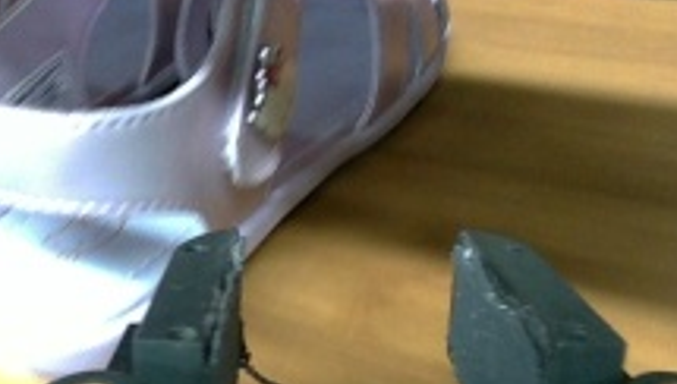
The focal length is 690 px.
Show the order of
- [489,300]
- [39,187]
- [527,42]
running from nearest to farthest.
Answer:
1. [489,300]
2. [39,187]
3. [527,42]

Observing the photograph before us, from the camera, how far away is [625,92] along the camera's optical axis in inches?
7.80

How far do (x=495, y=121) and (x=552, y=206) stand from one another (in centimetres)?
3.7

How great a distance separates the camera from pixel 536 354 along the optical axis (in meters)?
0.072

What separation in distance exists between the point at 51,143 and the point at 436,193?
0.098 metres

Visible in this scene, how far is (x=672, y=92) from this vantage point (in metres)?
0.196

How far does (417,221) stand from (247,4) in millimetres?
66

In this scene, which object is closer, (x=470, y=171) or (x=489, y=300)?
(x=489, y=300)

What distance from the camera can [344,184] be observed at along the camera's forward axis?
17.9 centimetres

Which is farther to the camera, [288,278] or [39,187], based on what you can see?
[288,278]

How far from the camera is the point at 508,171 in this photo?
0.178m

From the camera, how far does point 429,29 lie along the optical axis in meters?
0.197

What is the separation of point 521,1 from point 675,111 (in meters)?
0.075

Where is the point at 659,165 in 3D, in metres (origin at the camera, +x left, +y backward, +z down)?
(-0.078, -0.174, -0.006)

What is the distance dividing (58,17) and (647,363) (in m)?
0.147

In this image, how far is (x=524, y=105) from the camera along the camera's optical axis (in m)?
0.198

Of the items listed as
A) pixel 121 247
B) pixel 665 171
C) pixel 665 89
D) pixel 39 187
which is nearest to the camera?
pixel 39 187

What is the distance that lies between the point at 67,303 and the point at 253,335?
39mm

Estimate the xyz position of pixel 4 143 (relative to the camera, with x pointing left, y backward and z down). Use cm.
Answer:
(5.3, -10.5, -0.8)

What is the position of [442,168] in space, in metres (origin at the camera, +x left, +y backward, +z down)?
(-0.027, -0.181, -0.006)

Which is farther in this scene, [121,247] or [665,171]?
[665,171]

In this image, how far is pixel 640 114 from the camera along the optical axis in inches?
7.49

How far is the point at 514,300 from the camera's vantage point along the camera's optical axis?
80 millimetres
